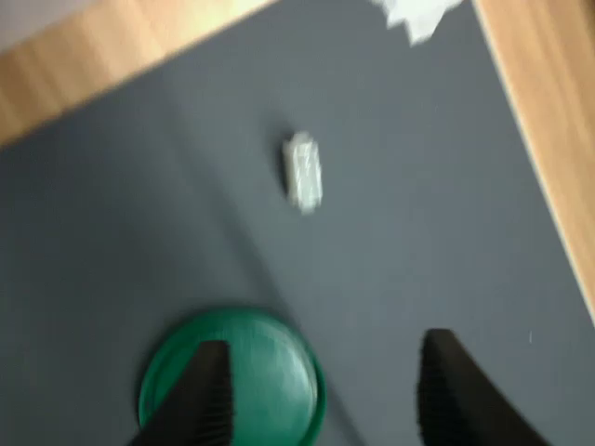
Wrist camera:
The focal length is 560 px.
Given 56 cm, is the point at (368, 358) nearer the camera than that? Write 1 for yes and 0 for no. 1
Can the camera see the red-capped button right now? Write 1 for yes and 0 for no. 0
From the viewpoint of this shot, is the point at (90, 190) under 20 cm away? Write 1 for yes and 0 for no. 0
